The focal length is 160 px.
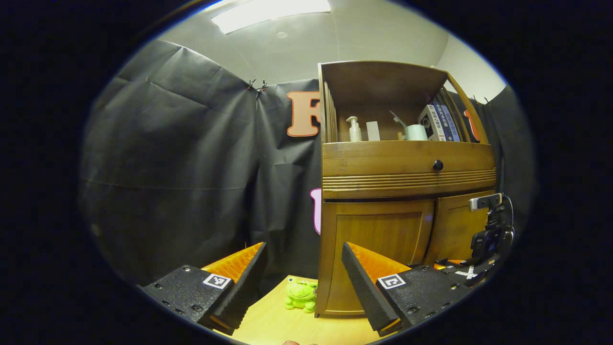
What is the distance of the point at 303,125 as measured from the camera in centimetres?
76.9

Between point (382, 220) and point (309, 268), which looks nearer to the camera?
point (382, 220)

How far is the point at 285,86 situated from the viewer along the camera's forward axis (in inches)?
31.50

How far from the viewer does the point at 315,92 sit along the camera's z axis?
777 millimetres

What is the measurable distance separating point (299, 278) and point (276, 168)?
2.383ft

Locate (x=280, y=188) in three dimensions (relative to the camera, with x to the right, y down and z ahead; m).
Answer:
(-0.125, 0.085, 0.751)

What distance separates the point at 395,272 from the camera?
2.95 inches

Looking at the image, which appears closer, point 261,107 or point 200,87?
point 200,87

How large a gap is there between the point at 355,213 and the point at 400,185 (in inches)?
4.97

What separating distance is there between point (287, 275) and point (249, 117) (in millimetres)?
1026

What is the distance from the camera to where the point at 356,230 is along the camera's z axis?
320mm

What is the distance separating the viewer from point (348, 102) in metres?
0.69

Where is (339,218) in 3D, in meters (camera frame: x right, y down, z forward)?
(0.077, 0.119, 0.334)

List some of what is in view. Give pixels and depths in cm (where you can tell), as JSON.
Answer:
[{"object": "green frog toy", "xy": [300, 295]}, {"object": "shoe cabinet", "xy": [390, 230], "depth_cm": 29.5}]

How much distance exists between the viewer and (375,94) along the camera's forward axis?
59.0 cm

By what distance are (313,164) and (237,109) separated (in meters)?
0.49

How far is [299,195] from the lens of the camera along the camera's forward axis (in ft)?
2.57

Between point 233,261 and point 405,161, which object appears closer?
point 233,261
